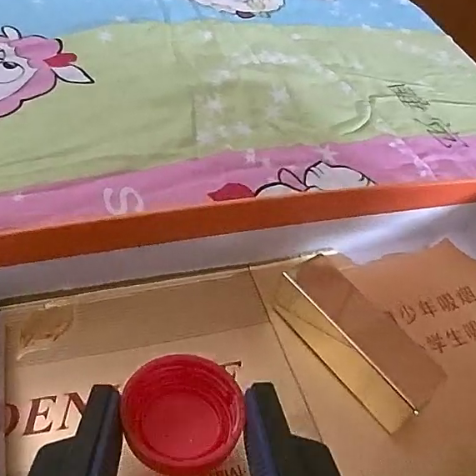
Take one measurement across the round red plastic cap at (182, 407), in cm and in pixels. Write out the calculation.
Actual size ≈ 3.0 cm
Opposite edges: (182, 354), (182, 475)
Size in the image = 475 − 354 = 121 px
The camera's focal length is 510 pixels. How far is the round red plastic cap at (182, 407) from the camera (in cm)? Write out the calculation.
Distance from the camera = focal length × actual size ÷ size in the image = 510 × 3.0 ÷ 121 = 12.6 cm
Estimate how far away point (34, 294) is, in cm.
16.4
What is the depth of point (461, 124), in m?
0.27
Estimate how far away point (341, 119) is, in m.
0.25
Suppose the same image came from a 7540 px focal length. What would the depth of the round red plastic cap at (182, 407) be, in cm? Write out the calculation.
Distance from the camera = focal length × actual size ÷ size in the image = 7540 × 3.0 ÷ 121 = 186.9 cm
